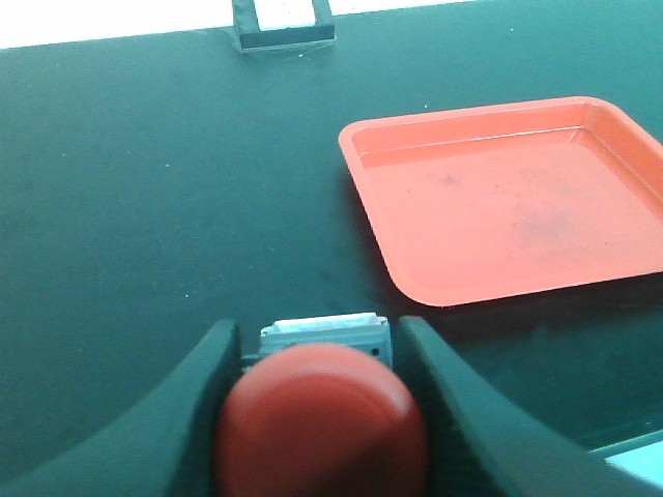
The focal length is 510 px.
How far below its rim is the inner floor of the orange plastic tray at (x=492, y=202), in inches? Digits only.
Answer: 1.1
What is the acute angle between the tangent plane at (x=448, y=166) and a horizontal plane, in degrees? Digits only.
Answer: 0
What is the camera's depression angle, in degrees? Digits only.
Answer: 47
